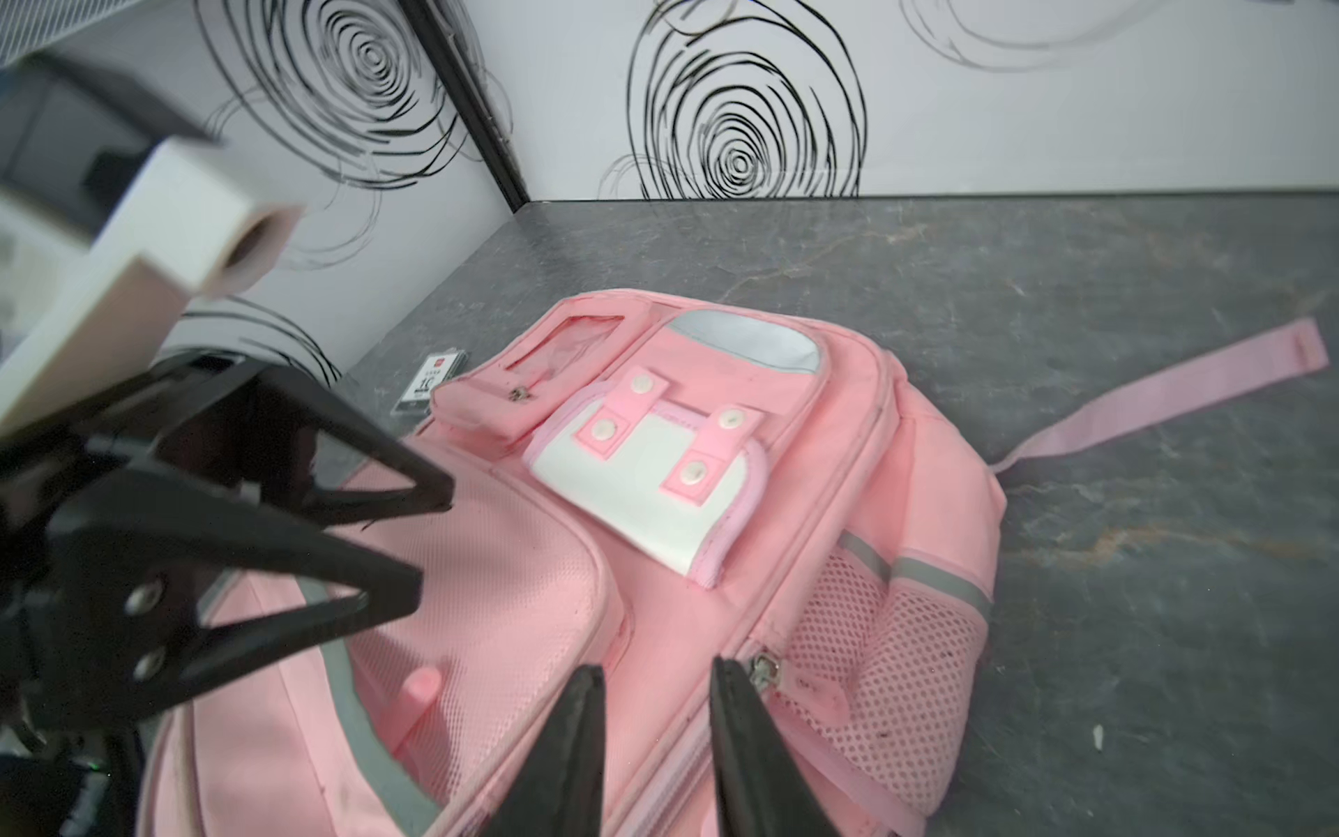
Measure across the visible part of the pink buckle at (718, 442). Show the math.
Real span ≈ 5.1 cm
Opposite edges: (680, 496), (743, 407)
Apparent span = √((743 − 680)² + (496 − 407)²) = 109 px
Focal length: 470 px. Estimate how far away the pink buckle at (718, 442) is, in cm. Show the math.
Distance = focal length × real span / apparent span = 470 × 5.1 / 109 = 22.0 cm
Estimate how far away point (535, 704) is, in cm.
14.8
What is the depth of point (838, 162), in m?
0.517
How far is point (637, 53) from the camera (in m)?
0.566
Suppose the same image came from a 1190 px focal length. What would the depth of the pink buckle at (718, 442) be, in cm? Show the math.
Distance = focal length × real span / apparent span = 1190 × 5.1 / 109 = 55.7 cm
